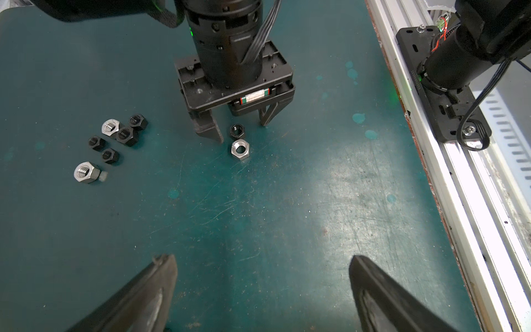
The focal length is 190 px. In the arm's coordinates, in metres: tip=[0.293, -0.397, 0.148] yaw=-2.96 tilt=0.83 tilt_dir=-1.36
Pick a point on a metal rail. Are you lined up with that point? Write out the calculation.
Metal rail: at (448, 184)
Going straight down, the gripper lands at: (265, 248)
Offset right in the image: about 0.234 m
Offset up in the image: about 0.071 m
Image right, in the arm's axes = (cos(yaw), sin(yaw)) = (cos(-2.96), sin(-2.96)) = (-0.984, -0.181)
Image up, in the arm's axes = (-sin(yaw), cos(yaw)) = (0.181, -0.984)
Move = offset right * image right + offset up * image up = 0.234 * (-0.984, -0.181) + 0.071 * (0.181, -0.984) = (-0.217, -0.112) m
New position = tip + move = (0.293, -0.397) + (-0.217, -0.112) = (0.076, -0.509) m
Distance to move = sqrt((-0.217)^2 + (-0.112)^2) = 0.244 m
Lined up (within 0.02 m)? 0.244 >= 0.02, so no
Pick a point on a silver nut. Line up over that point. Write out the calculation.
Silver nut: at (240, 149)
Going straight down, the gripper lands at: (265, 248)
Offset right in the image: about -0.034 m
Offset up in the image: about 0.119 m
Image right, in the arm's axes = (cos(yaw), sin(yaw)) = (cos(-2.96), sin(-2.96)) = (-0.984, -0.181)
Image up, in the arm's axes = (-sin(yaw), cos(yaw)) = (0.181, -0.984)
Move = offset right * image right + offset up * image up = -0.034 * (-0.984, -0.181) + 0.119 * (0.181, -0.984) = (0.055, -0.111) m
New position = tip + move = (0.293, -0.397) + (0.055, -0.111) = (0.348, -0.508) m
Distance to move = sqrt(0.055^2 + (-0.111)^2) = 0.124 m
Lined up before the move (within 0.02 m)? 0.124 >= 0.02, so no
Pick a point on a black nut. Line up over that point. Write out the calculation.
Black nut: at (237, 131)
Going straight down, the gripper lands at: (265, 248)
Offset right in the image: about -0.040 m
Offset up in the image: about 0.145 m
Image right, in the arm's axes = (cos(yaw), sin(yaw)) = (cos(-2.96), sin(-2.96)) = (-0.984, -0.181)
Image up, in the arm's axes = (-sin(yaw), cos(yaw)) = (0.181, -0.984)
Move = offset right * image right + offset up * image up = -0.040 * (-0.984, -0.181) + 0.145 * (0.181, -0.984) = (0.066, -0.135) m
New position = tip + move = (0.293, -0.397) + (0.066, -0.135) = (0.359, -0.532) m
Distance to move = sqrt(0.066^2 + (-0.135)^2) = 0.150 m
Lined up before the move (within 0.02 m)? 0.150 >= 0.02, so no
